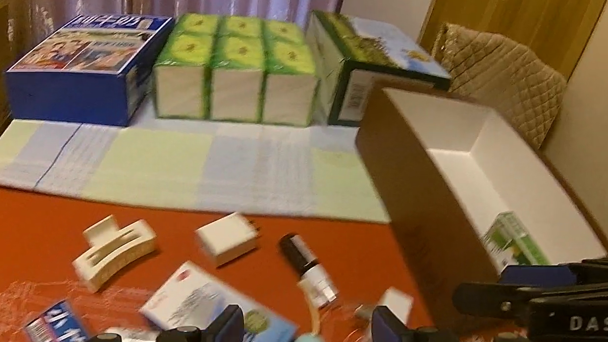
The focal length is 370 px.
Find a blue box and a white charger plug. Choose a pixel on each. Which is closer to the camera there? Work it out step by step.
Blue box: pixel (76, 65), depth ≈ 42.2 cm
White charger plug: pixel (227, 238), depth ≈ 36.7 cm
Depths: 36.7 < 42.2
Closer: white charger plug
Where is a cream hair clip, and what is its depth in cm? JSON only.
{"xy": [114, 250], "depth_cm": 33.5}
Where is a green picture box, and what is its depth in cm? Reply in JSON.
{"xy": [367, 54], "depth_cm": 53.6}
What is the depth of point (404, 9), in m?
0.790
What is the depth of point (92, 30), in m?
0.507
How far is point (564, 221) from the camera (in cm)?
43.3
